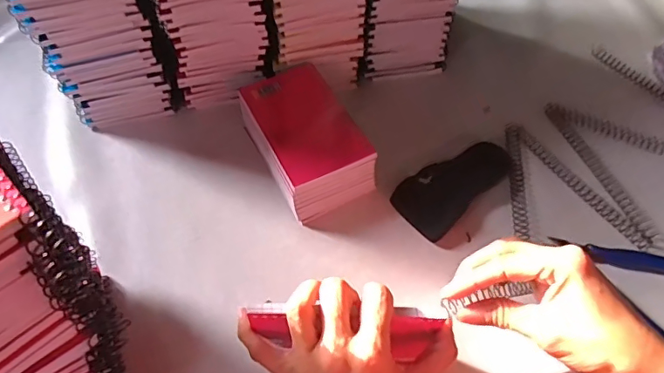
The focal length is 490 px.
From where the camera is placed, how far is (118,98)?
0.489m

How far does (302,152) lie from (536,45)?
13.01 inches

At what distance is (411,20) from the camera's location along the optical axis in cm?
49.8

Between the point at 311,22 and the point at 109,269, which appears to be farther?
the point at 311,22

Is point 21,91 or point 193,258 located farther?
point 21,91

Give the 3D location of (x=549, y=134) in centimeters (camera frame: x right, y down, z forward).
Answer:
(21.9, -5.3, 50.6)

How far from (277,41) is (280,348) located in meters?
0.295

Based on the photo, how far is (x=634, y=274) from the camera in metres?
0.424

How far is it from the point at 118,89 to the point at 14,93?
138mm

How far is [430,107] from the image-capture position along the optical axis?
531mm

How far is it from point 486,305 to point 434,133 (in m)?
0.227

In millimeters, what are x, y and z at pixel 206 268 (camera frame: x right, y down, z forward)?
(-109, 71, 425)

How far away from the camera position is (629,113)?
526 millimetres

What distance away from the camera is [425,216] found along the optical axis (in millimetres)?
451

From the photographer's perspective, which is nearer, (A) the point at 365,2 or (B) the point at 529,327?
(B) the point at 529,327

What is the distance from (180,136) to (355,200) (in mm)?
198

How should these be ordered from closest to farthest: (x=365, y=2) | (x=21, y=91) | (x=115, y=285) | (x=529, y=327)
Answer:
(x=529, y=327) < (x=115, y=285) < (x=365, y=2) < (x=21, y=91)

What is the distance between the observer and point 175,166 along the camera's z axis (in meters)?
0.484

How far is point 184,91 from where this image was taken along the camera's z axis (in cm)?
50.6

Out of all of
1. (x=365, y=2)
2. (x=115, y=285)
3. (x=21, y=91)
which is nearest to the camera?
(x=115, y=285)

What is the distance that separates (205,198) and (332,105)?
14.9 cm

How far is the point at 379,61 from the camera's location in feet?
1.764

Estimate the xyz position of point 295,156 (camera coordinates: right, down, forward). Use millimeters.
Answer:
(-32, -26, 426)
